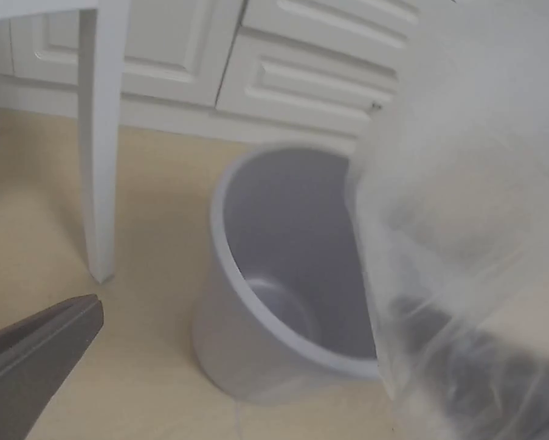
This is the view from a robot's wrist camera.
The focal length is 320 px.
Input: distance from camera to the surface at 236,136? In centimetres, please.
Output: 67.5 cm.
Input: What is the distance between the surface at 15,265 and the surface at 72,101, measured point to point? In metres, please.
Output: 0.343 m.
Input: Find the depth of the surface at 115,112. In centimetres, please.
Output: 21.6 cm.
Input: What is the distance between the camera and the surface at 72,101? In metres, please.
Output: 0.507 m.
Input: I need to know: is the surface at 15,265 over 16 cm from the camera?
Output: Yes.
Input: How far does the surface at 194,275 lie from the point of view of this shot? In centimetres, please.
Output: 45.1 cm.
